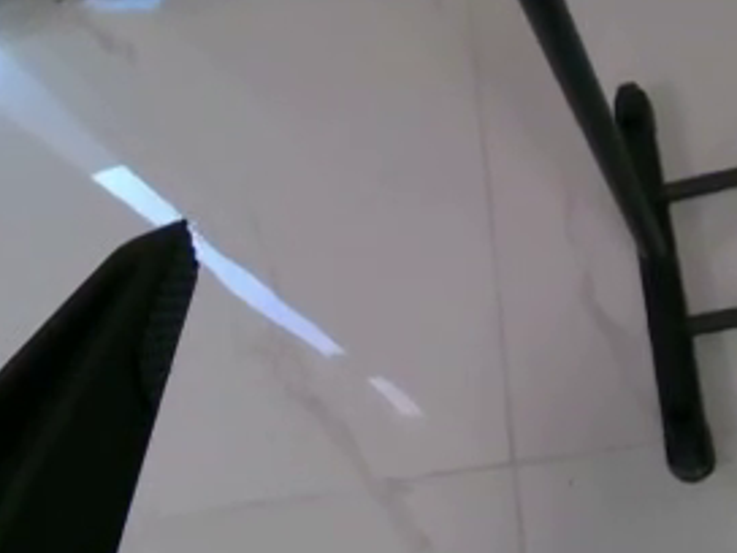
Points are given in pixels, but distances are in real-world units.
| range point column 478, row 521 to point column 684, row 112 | 0.47 meters |
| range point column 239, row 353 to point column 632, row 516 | 0.48 meters |
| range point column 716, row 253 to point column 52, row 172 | 0.93 meters |
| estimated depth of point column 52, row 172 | 1.30 meters |
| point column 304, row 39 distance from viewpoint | 1.18 meters |
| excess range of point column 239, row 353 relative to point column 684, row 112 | 0.14 meters |
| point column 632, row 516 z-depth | 0.77 meters |
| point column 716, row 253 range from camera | 0.82 meters |
